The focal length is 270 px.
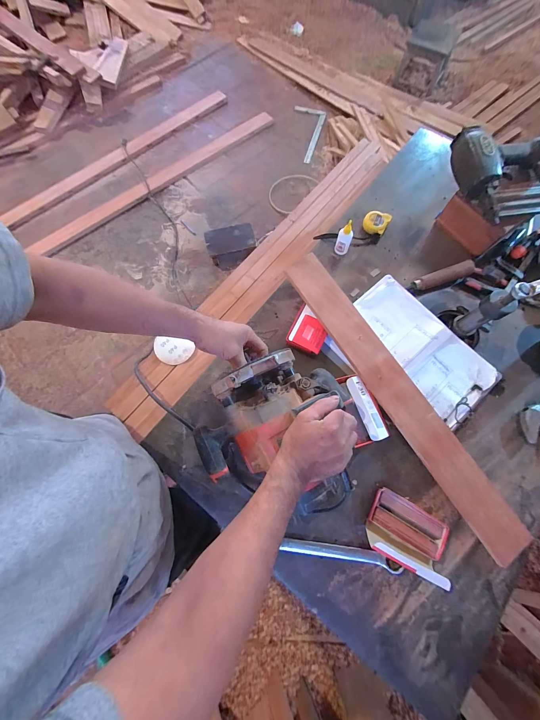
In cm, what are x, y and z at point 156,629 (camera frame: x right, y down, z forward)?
(-10.2, 24.0, 23.9)

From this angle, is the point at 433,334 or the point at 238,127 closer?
the point at 433,334

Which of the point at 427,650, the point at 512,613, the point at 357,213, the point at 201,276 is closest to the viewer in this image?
the point at 427,650

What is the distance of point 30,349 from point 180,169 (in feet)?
4.66

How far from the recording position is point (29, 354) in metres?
1.40

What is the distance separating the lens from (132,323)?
41.5 cm

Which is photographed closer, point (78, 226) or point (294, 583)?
point (294, 583)

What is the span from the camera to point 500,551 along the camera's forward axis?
1.498 feet

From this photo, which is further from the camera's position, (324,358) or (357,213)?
(357,213)

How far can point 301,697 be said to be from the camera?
3.114 ft

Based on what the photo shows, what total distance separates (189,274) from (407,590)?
1594 mm

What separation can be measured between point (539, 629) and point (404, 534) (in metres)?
0.92

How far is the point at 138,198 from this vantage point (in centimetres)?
170.9

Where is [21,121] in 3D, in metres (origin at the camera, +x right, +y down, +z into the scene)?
(-1.648, -1.579, 1.775)

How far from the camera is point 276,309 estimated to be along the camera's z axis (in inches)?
24.57

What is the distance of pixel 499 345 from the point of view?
588 mm

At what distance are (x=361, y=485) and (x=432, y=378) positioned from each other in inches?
10.38

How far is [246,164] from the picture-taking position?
1.85m

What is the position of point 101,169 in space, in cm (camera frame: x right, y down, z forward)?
(-113.9, -128.9, 181.4)

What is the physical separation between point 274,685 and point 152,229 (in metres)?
2.26

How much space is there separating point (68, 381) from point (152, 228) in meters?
1.03

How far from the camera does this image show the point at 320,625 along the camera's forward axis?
107.2cm

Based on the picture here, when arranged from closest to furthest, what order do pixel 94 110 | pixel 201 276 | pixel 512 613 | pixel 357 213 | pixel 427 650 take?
pixel 427 650
pixel 357 213
pixel 512 613
pixel 201 276
pixel 94 110
